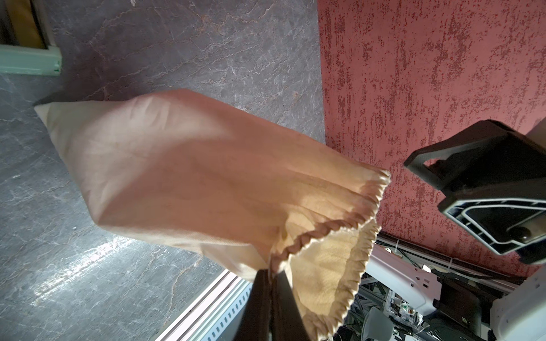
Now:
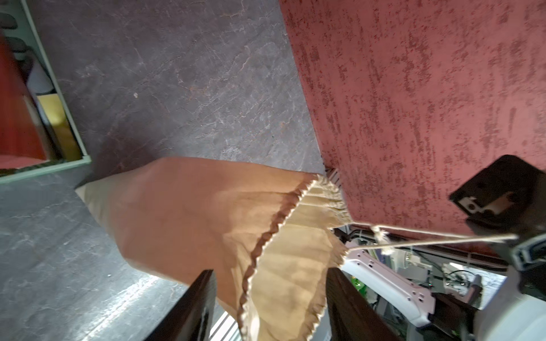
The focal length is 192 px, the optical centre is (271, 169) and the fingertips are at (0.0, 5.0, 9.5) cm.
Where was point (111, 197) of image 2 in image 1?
[85, 131]
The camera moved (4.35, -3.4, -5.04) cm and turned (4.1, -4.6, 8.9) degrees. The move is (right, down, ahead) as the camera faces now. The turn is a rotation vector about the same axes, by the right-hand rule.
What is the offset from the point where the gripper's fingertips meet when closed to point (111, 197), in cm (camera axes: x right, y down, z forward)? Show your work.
Match in image 1: (85, 131)
Lens distortion: small, but non-square pixels can throw off triangulation
Estimated depth ≈ 23.3 cm
Right of the camera ≈ -19.4 cm
Down from the camera ≈ 3.2 cm
From the fingertips = (right, down, depth) − fingertips = (-19.4, 3.2, 23.3) − (0.0, 5.0, 9.5) = (-19.4, -1.8, 13.8) cm
Between the fingers? no
